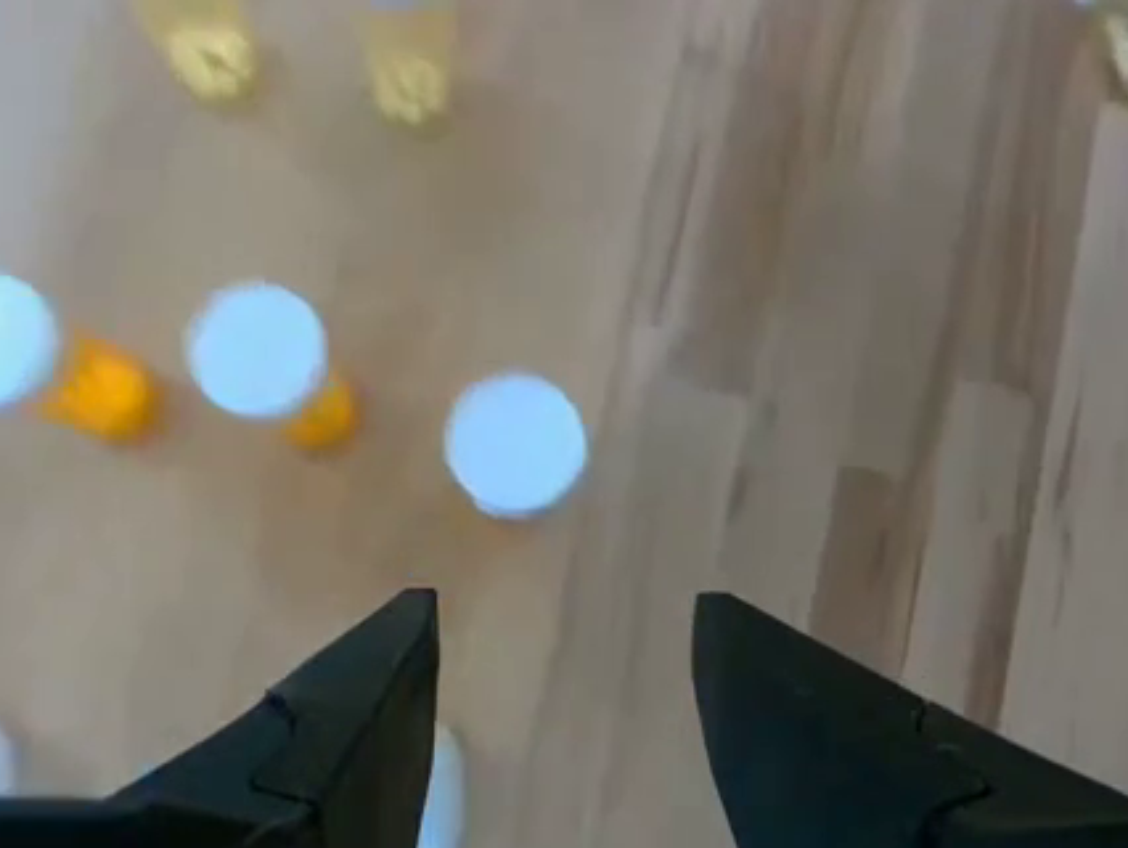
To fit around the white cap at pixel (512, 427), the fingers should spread 2.8 cm.
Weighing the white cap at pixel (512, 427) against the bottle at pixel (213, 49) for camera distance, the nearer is the white cap.
